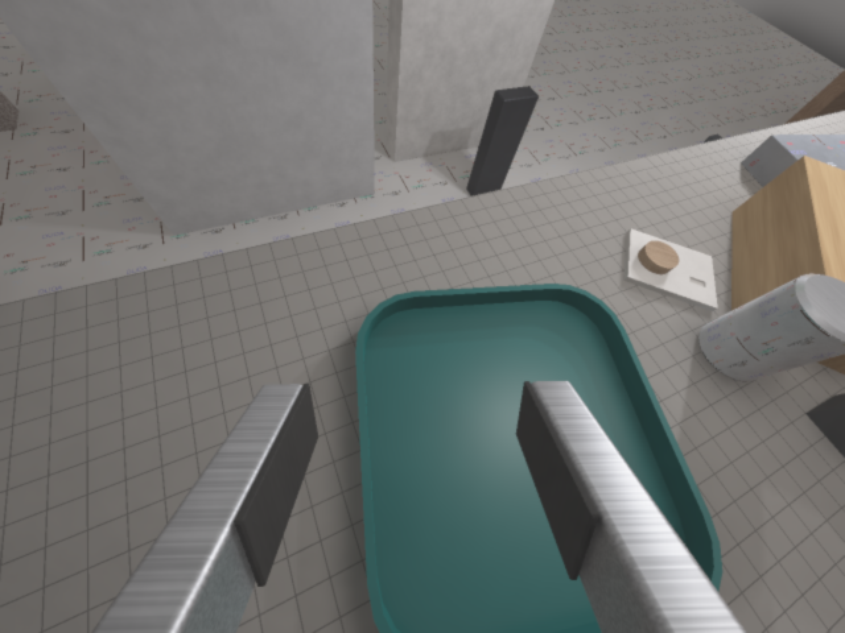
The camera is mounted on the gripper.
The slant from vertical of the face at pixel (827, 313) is 89°.
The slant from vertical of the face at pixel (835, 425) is 0°.
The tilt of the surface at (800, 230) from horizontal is 90°.
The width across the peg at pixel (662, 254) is 4 centimeters.
